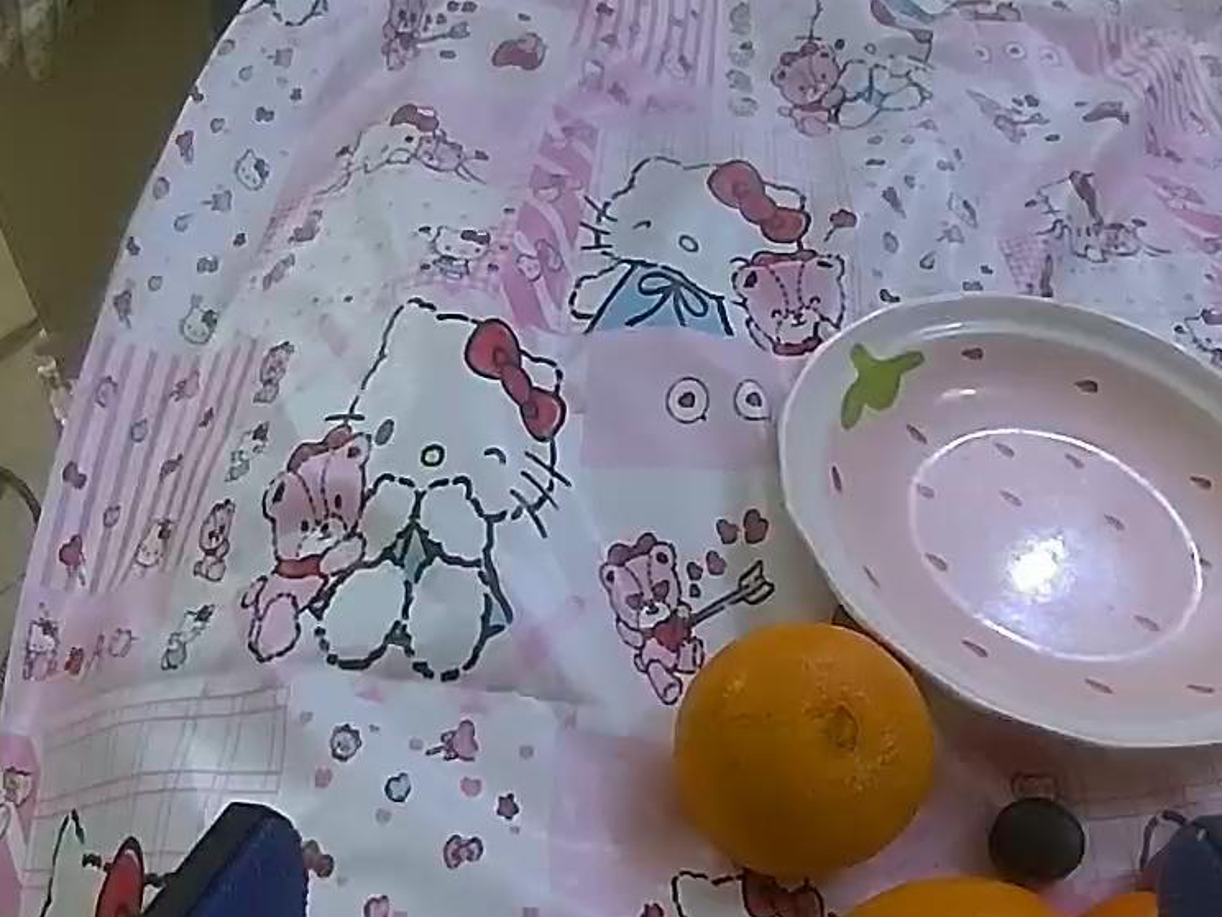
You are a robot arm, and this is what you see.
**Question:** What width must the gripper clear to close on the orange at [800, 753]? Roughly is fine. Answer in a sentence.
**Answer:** The physical width of the orange at [800, 753] comes out to 61 mm.

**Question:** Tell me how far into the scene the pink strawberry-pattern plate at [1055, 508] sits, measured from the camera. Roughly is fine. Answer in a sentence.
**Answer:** Looking through the camera, the pink strawberry-pattern plate at [1055, 508] is about 340 mm away.

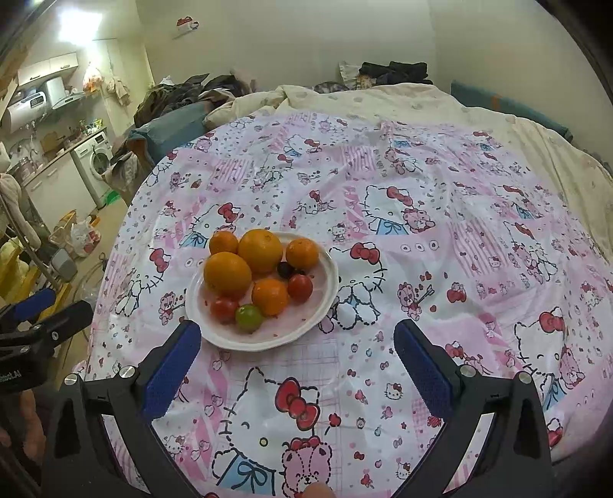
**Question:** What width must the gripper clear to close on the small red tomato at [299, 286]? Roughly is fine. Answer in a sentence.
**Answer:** The physical width of the small red tomato at [299, 286] comes out to 30 mm.

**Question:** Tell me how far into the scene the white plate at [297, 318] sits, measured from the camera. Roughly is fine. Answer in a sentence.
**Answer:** Looking through the camera, the white plate at [297, 318] is about 267 mm away.

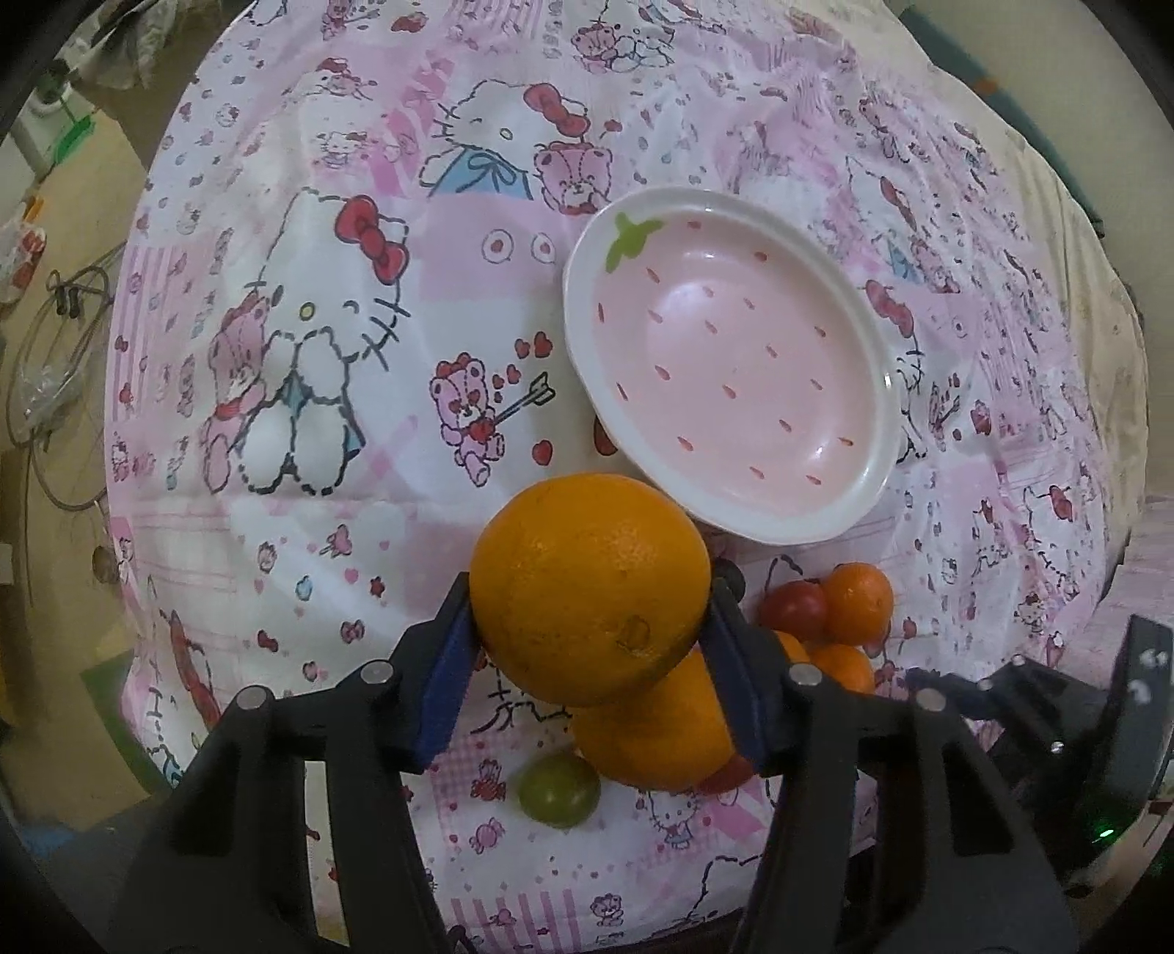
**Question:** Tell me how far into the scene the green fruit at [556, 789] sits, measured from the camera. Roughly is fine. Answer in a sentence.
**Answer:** Looking through the camera, the green fruit at [556, 789] is about 136 mm away.

